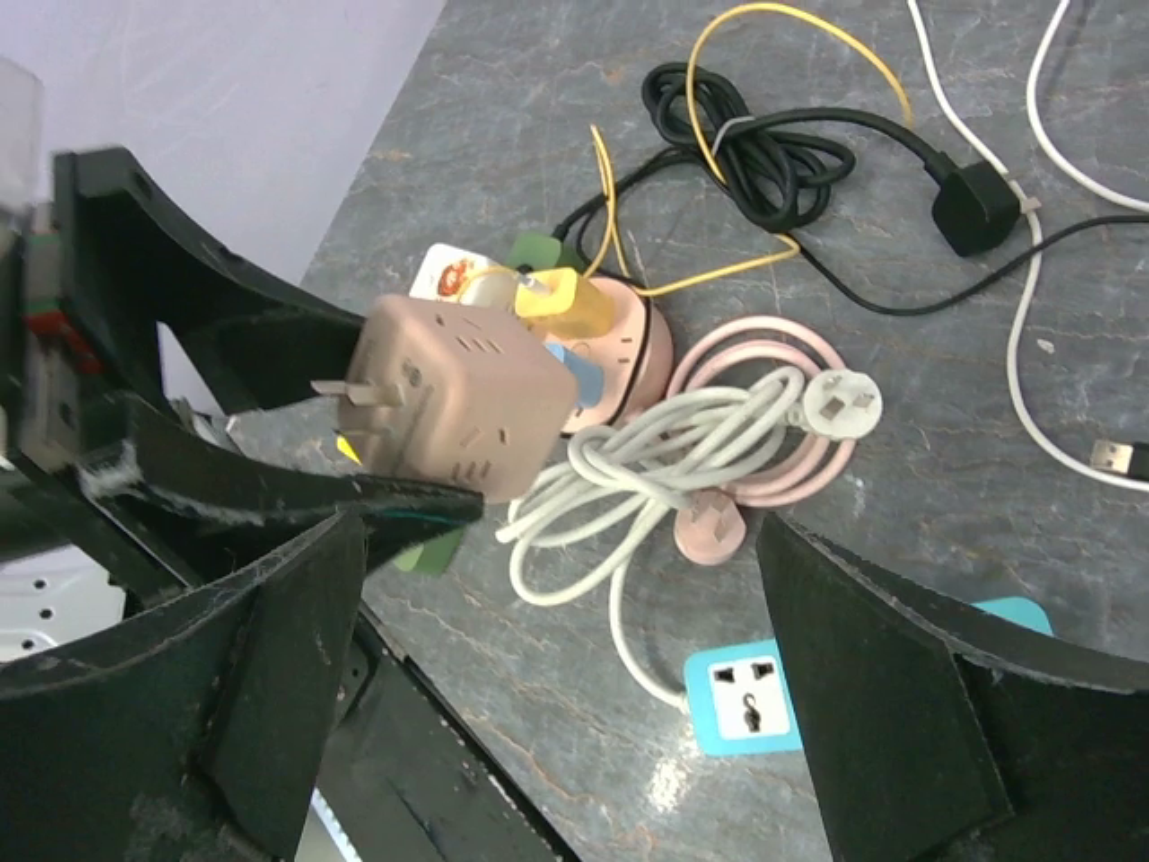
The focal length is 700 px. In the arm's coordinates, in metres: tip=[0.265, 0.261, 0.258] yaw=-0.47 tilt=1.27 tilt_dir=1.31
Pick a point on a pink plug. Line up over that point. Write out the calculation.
Pink plug: pixel (708, 528)
Spot straight below the gripper: (847, 610)
Gap right in the picture ≈ -0.059 m
Gap up in the picture ≈ 0.043 m
Picture right, in the arm's axes = (cos(yaw), sin(yaw)) = (cos(-0.47), sin(-0.47)) = (0.892, -0.453)
Picture up, in the arm's axes = (-sin(yaw), cos(yaw)) = (0.453, 0.892)
Move = gap right · picture right + gap up · picture up = -0.059 · (0.892, -0.453) + 0.043 · (0.453, 0.892) = (-0.033, 0.065) m
Target = tip + move = (0.265, 0.261) + (-0.033, 0.065) = (0.232, 0.326) m
Distance to move = √((-0.033)² + 0.065²) = 0.073 m
Already lined up (within 0.02 m)? 0.073 ≥ 0.02, so no
